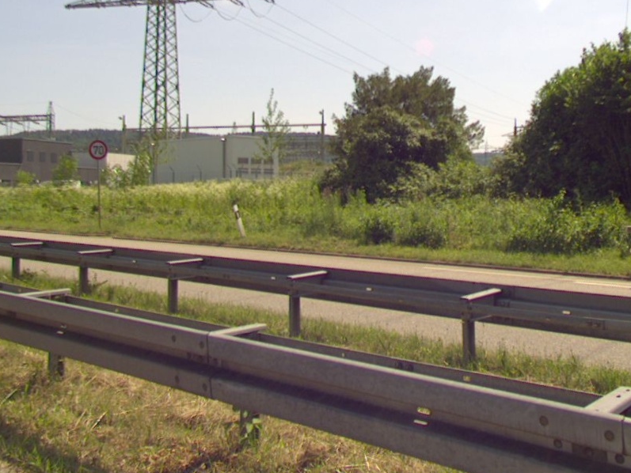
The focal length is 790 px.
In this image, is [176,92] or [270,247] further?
[176,92]

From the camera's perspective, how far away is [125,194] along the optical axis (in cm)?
4021

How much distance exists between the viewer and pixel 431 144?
3119cm

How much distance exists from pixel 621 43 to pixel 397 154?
418 inches

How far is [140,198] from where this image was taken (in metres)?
37.1

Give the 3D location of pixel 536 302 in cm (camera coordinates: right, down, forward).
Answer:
(319, 93, 1133)

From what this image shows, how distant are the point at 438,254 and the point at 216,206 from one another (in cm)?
1132

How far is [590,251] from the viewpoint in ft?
55.0

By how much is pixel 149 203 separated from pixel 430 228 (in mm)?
18650

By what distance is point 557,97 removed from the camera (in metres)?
27.0

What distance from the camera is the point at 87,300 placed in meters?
9.59

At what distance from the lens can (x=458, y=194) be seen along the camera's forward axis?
89.9 feet

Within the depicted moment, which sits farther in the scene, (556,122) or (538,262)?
(556,122)

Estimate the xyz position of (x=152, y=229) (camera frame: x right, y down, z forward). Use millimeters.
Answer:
(-5677, -285, 28208)

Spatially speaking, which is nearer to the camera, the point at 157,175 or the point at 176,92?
the point at 157,175

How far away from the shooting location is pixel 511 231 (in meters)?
18.4

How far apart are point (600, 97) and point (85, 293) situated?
739 inches

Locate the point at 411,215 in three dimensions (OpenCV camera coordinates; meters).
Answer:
(2.93, -0.63, 23.90)

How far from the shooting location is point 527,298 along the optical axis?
11.9 m

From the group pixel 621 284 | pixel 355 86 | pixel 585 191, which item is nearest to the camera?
pixel 621 284

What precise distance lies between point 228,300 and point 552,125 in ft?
61.1

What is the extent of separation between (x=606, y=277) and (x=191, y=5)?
56.8m

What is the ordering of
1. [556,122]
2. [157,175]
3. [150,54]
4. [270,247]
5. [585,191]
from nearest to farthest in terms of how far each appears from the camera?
1. [270,247]
2. [585,191]
3. [556,122]
4. [157,175]
5. [150,54]
